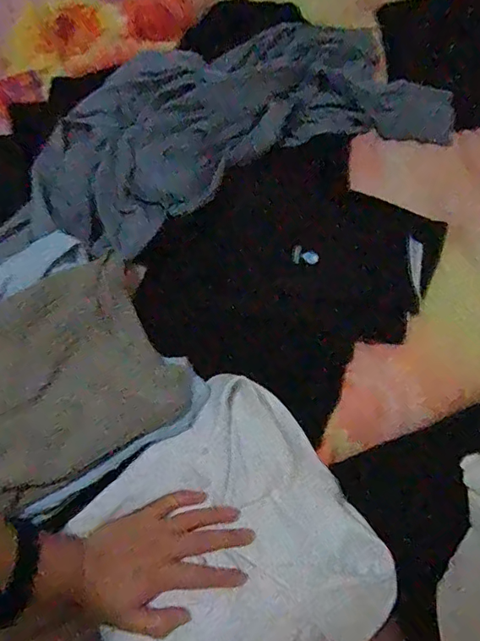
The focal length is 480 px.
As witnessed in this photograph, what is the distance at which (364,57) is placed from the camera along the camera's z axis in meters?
0.715

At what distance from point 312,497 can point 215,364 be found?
6.95 inches

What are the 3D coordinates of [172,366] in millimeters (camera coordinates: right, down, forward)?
(-74, 51, 524)

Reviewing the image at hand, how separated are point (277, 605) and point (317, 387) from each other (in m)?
0.232

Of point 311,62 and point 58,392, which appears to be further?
point 311,62

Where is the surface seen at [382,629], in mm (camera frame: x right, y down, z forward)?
(130, 282, 434)

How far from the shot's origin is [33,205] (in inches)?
22.61

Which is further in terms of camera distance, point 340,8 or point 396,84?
point 340,8

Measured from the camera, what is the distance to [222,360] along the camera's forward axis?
54.9 centimetres

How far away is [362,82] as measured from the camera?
0.700 m

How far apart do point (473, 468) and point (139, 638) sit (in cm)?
32.9

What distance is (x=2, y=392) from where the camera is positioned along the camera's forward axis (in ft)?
1.519

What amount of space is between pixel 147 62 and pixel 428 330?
0.507m

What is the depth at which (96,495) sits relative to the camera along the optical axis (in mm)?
478

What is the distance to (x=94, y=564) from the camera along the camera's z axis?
18.14 inches

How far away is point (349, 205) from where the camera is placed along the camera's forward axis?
62.9 cm

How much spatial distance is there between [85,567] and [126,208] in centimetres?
39.6

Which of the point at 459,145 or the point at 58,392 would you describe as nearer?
the point at 58,392

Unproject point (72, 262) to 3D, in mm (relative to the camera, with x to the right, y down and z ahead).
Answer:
(-188, -65, 532)

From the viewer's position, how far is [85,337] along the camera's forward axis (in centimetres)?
50.5

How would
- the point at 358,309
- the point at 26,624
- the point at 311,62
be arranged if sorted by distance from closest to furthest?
the point at 26,624 < the point at 358,309 < the point at 311,62

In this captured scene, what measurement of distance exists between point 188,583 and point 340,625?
0.468ft

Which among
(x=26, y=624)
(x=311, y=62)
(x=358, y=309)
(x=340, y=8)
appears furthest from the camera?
(x=340, y=8)
